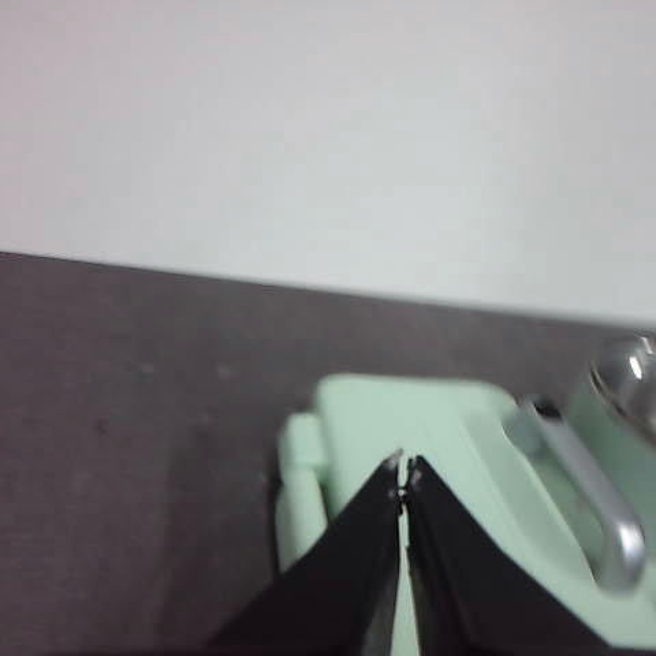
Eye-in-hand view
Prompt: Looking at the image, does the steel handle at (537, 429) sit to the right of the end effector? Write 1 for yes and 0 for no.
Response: 1

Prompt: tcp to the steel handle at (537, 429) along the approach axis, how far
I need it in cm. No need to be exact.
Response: 26 cm.

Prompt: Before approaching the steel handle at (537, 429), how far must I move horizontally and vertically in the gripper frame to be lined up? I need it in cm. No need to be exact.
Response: 9 cm right, 14 cm down.

